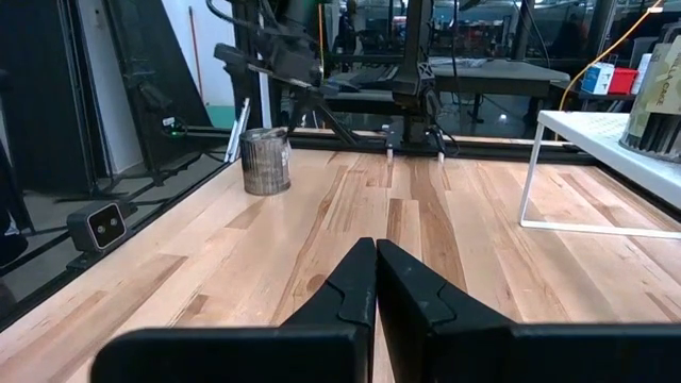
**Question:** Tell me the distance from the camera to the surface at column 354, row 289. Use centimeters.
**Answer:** It's roughly 7 cm from the lens.

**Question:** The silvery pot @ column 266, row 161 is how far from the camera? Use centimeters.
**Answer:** Around 54 cm.

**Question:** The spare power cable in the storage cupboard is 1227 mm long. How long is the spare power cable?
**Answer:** 1227 mm

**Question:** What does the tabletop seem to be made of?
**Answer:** It seems to be made of light wooden strips joined together.

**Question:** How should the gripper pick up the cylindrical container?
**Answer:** Grip it gently around its sides and keep it upright in case there is something in it.

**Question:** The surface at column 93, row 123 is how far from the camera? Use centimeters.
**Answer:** The surface at column 93, row 123 sits about 252 cm away.

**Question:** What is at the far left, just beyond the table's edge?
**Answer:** It is a small, dark, boxy device with a grey front that looks like a camera or sensor.

